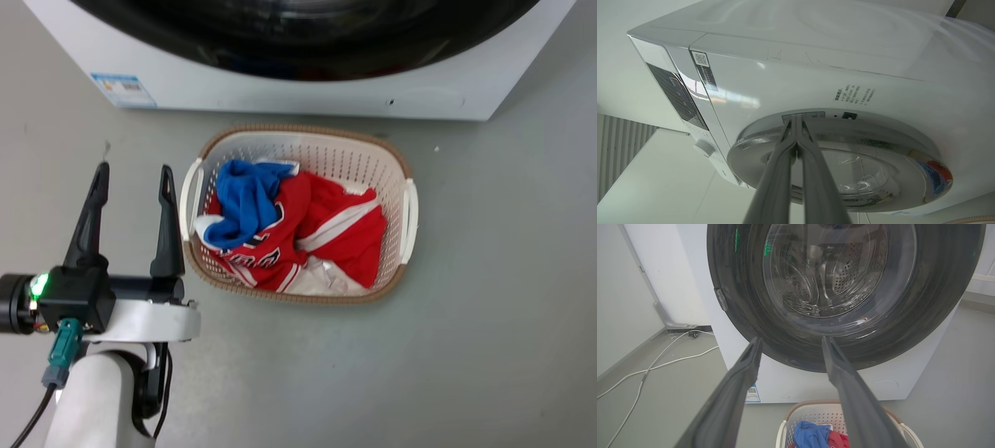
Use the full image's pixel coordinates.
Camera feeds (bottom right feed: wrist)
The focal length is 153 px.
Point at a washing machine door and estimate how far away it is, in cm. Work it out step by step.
Location: (923, 301)
Edge pixels: (717, 298), (960, 298)
Span in the image = 960 - 717 = 243 px
Physical span ~ 48.3 cm
Distance = focal length * physical span / span in the image = 153 * 48.3 / 243 = 30.4 cm
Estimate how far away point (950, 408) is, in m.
0.525
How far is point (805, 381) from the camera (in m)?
0.489
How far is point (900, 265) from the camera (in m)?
0.318
